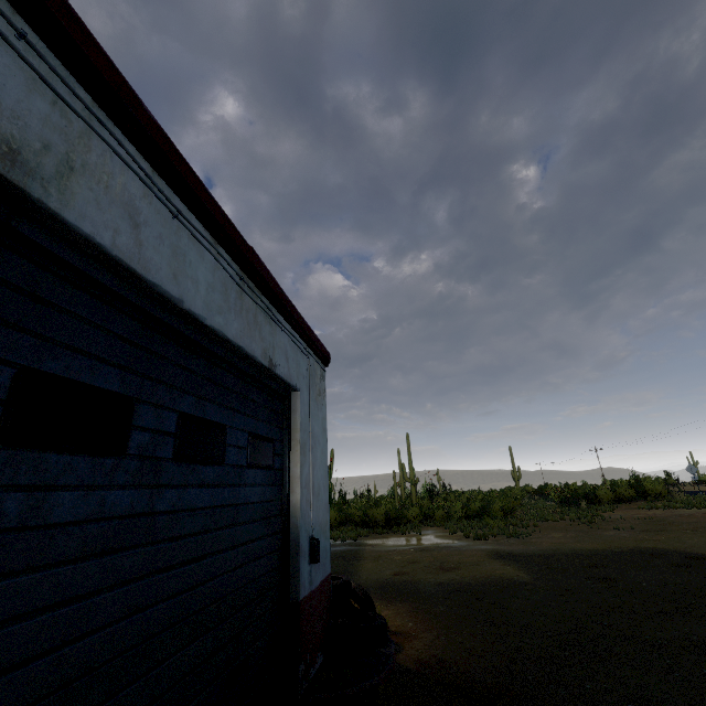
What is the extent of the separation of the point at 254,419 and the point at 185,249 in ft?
6.04

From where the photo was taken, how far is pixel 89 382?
1878 millimetres

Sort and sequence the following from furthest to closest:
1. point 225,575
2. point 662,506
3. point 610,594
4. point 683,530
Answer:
1. point 662,506
2. point 683,530
3. point 610,594
4. point 225,575

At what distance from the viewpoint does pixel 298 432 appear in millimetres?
4516

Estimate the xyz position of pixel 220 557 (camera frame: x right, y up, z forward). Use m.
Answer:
(-1.06, -1.64, 2.82)

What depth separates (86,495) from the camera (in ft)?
5.85

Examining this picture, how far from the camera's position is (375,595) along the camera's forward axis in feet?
25.8

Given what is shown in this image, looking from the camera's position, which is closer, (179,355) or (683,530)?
(179,355)

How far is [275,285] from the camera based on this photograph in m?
4.05

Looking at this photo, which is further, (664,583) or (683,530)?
(683,530)

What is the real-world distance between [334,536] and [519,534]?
9600 millimetres

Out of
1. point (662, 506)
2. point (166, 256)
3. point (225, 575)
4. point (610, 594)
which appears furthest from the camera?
point (662, 506)

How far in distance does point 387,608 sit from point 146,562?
607cm

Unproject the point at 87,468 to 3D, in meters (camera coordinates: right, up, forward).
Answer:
(-1.36, -0.59, 1.81)

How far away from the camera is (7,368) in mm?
1502

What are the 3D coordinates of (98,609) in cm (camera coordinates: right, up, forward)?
(-128, -129, 177)

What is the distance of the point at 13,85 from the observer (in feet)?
4.94

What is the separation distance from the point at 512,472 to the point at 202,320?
6147cm

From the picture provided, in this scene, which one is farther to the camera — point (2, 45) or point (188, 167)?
point (188, 167)

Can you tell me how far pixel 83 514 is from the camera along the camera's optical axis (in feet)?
5.76

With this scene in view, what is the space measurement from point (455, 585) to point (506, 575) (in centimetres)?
149

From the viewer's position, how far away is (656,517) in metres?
19.2

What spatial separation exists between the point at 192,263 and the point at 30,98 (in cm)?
119
